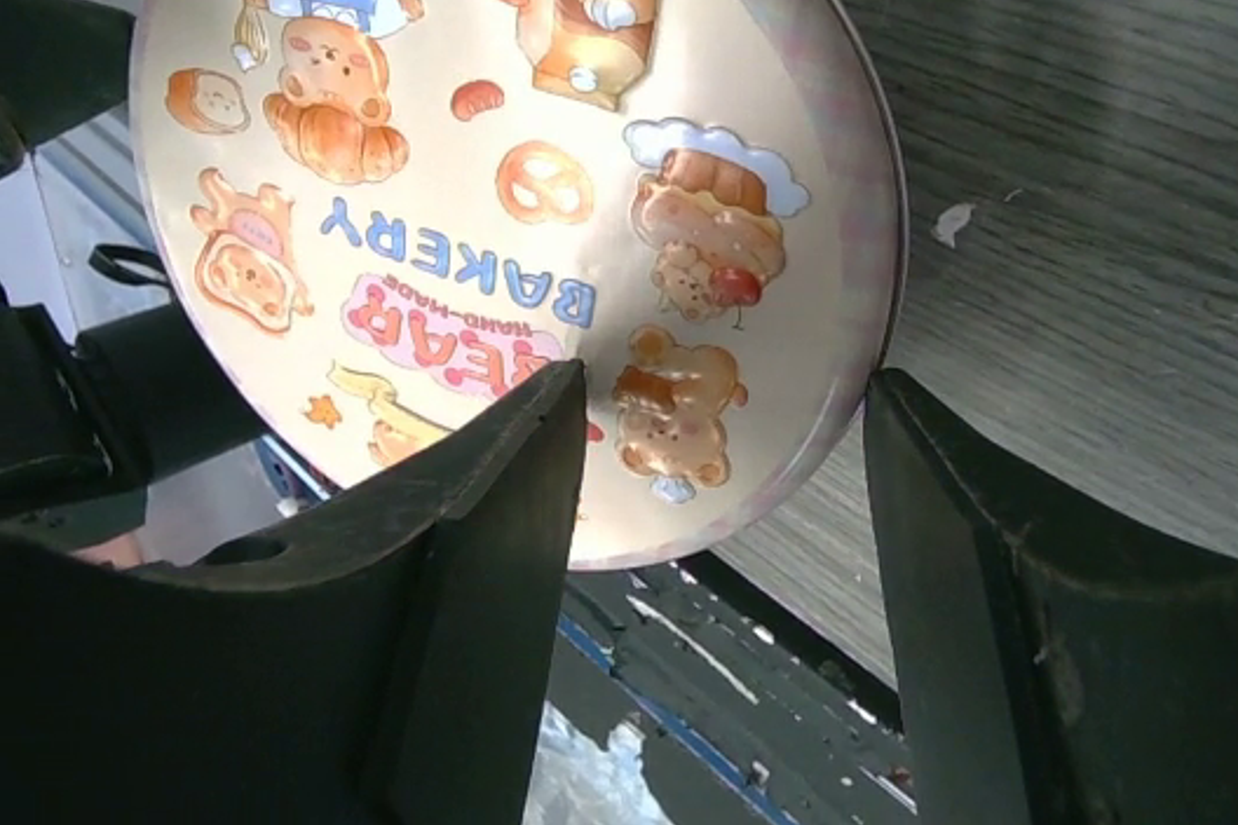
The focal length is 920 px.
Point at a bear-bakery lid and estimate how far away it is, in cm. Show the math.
Pixel: (500, 94)
Opposite edges: (140, 26), (896, 290)
Apparent size = √((896 - 140)² + (290 - 26)²) = 801 px
Physical size ≈ 12.7 cm
Distance from the camera = focal length · physical size / apparent size = 920 · 12.7 / 801 = 14.6 cm
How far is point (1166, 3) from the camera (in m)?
0.131
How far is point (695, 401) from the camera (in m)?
0.146
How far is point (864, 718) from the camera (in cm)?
22.3
